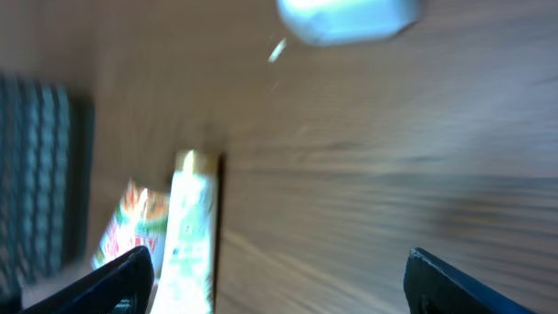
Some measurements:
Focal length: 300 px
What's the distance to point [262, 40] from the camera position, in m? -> Around 0.320 meters
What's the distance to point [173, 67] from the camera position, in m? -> Around 0.411 meters
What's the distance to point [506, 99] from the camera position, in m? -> Around 0.199 meters
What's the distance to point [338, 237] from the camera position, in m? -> Around 0.267 meters
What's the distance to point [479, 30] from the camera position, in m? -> Around 0.209 meters
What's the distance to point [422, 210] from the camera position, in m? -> Around 0.228 meters
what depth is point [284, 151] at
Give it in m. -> Around 0.301 meters
